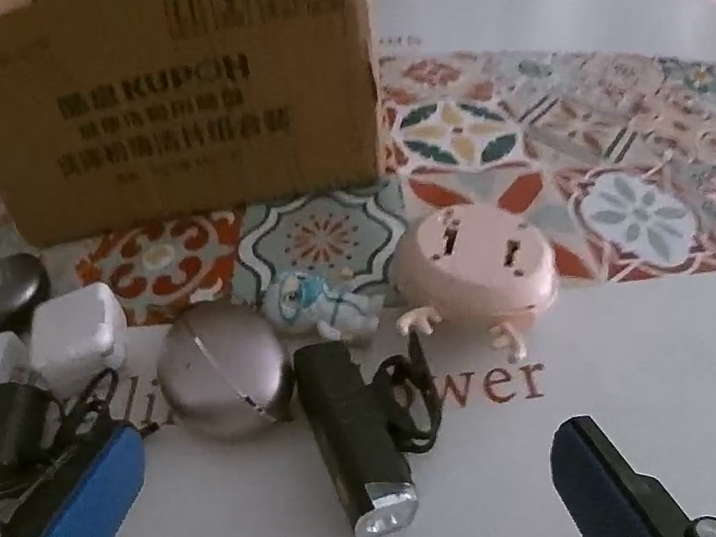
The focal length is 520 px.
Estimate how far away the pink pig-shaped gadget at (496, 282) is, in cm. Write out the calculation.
Physical span: about 6.8 cm
Opposite edges: (394, 257), (555, 297)
Span in the image = sqrt((555 - 394)^2 + (297 - 257)^2) = 166 px
Depth = focal length * physical span / span in the image = 520 * 6.8 / 166 = 21.3 cm
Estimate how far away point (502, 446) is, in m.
0.18
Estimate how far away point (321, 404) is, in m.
0.18
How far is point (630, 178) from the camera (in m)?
0.29
